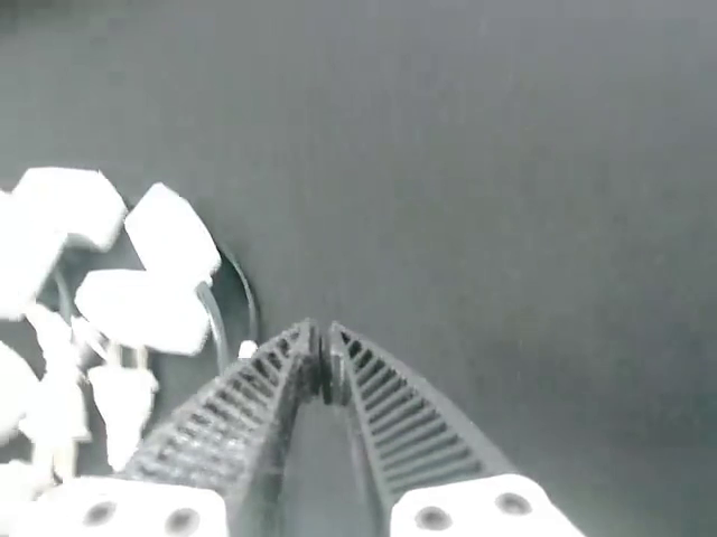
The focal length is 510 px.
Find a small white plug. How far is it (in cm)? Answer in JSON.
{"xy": [140, 308], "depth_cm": 21.9}
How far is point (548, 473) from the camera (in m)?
0.190
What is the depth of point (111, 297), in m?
0.224
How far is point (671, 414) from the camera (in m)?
0.195
